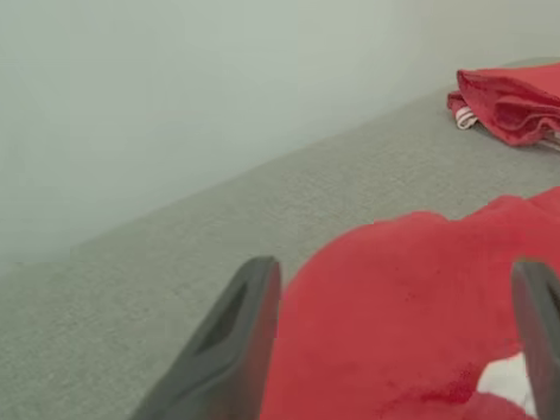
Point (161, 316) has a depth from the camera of 28.1 centimeters.
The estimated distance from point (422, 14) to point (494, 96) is 33.3 centimeters.
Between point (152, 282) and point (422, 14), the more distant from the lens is point (422, 14).
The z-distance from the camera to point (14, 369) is 26.0 centimeters.
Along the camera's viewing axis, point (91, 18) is 48.9 centimeters out.
